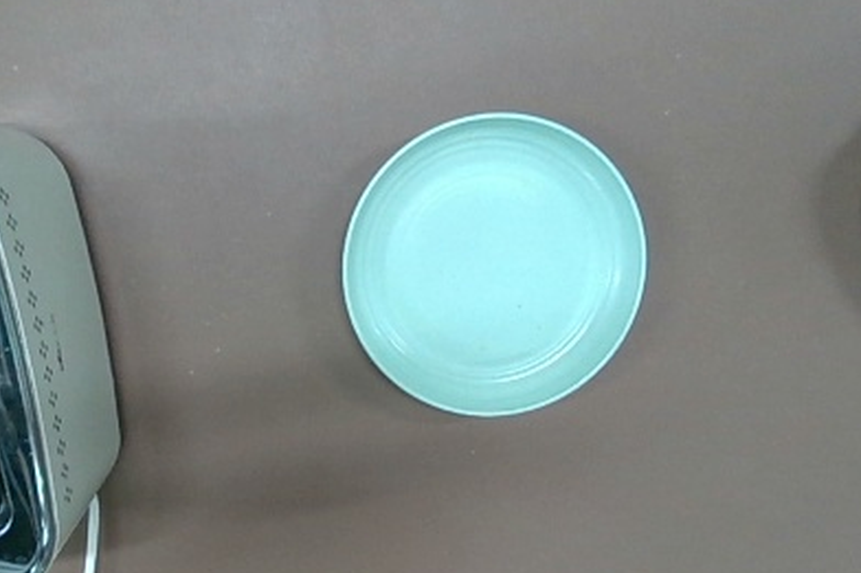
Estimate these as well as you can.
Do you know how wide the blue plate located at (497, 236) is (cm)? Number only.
19.8
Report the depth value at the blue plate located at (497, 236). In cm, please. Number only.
56.9
